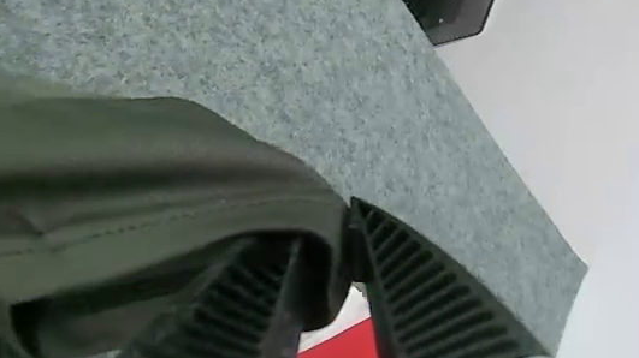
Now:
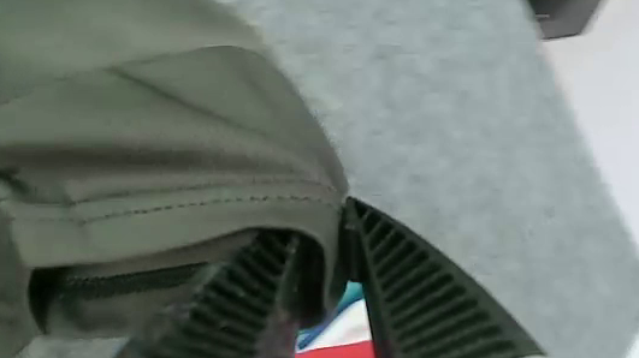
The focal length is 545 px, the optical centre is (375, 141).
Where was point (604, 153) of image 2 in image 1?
[514, 142]
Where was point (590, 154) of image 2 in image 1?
[494, 142]
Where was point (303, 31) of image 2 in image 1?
[178, 56]
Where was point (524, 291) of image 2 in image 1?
hidden
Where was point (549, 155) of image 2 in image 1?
[455, 149]
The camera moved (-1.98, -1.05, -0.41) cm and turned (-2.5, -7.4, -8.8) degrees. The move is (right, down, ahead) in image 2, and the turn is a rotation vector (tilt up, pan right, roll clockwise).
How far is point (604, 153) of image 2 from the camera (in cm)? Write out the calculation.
Match in image 1: (514, 142)
Lens distortion: small
With the camera's turn undone = (514, 142) rotated by (2.5, 7.4, 8.8) degrees = (592, 146)
Disparity in x = 592 − 604 = -12 px
Pixels from centre = 592 − 375 = 217 px
Depth = (focal length × move right − pixels from centre × move ahead) ÷ disparity = (545 × (-1.98) − 217 × (-0.41)) ÷ (-12) = (-1079.1 − (-88.97)) ÷ (-12) = -990.13 ÷ (-12) = 82.5 cm
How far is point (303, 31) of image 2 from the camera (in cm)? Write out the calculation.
Match in image 1: (178, 56)
Lens distortion: small
With the camera's turn undone = (178, 56) rotated by (2.5, 7.4, 8.8) degrees = (269, 12)
Disparity in x = 269 − 303 = -34 px
Pixels from centre = 269 − 375 = -106 px
Depth = (focal length × move right − pixels from centre × move ahead) ÷ disparity = (545 × (-1.98) − (-106) × (-0.41)) ÷ (-34) = (-1079.1 − 43.46) ÷ (-34) = -1122.56 ÷ (-34) = 33.0 cm
